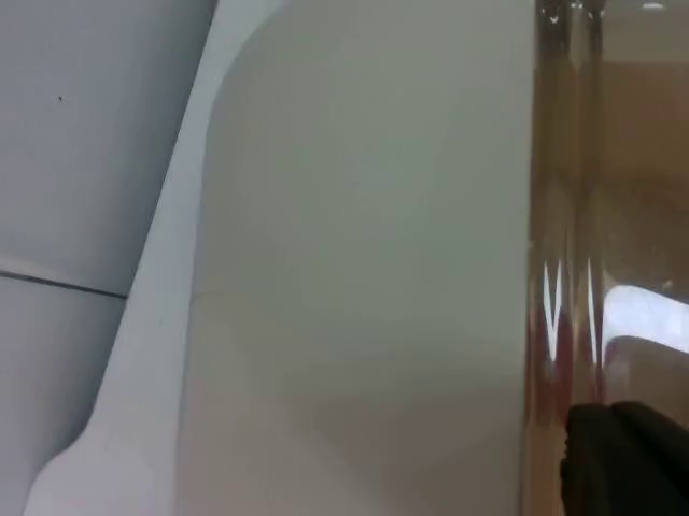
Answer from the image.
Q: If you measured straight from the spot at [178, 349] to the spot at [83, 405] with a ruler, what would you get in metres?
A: In the real scene, the spot at [178, 349] and the spot at [83, 405] are separated by 0.121 m, point to point.
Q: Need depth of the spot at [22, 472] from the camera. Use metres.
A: Along the camera's viewing axis, the spot at [22, 472] is 0.453 m out.
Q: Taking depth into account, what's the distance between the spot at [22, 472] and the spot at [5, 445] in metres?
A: The spot at [22, 472] and the spot at [5, 445] are 0.030 m apart.
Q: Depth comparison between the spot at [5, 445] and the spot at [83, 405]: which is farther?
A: As for the spot at [5, 445] and the spot at [83, 405], the farther away is the spot at [83, 405].
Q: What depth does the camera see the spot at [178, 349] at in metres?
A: The spot at [178, 349] sits 0.433 m from the camera.
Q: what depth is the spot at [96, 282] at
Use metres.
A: Relative to the camera, the spot at [96, 282] sits at a depth of 0.480 m.
